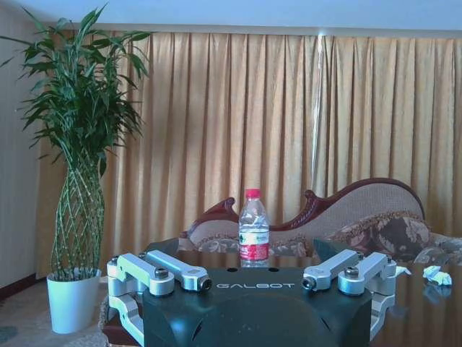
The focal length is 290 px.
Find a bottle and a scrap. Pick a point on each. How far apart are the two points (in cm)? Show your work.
Bottle: at (253, 228), depth ≈ 59.4 cm
Scrap: at (437, 275), depth ≈ 66.6 cm
Offset in the image plane ≈ 45.7 cm
Depth offset = 66.6 - 59.4 = 7.2 cm
Straight-line distance = sqrt(offset in the image plane^2 + depth offset^2) = sqrt(45.7^2 + 7.2^2) = 46.3 cm
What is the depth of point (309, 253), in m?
1.81
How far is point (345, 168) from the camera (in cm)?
257.6
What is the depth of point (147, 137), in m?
2.60
